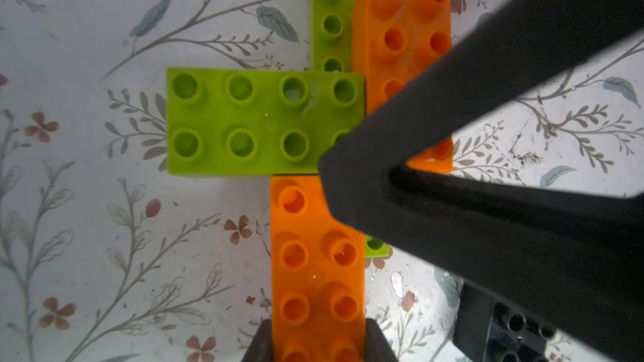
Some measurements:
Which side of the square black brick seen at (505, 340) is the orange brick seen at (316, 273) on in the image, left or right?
left
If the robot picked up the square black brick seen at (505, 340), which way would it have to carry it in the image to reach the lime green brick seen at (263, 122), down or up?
up
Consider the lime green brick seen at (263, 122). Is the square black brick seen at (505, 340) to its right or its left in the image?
right
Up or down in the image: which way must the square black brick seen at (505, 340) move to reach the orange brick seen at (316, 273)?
up
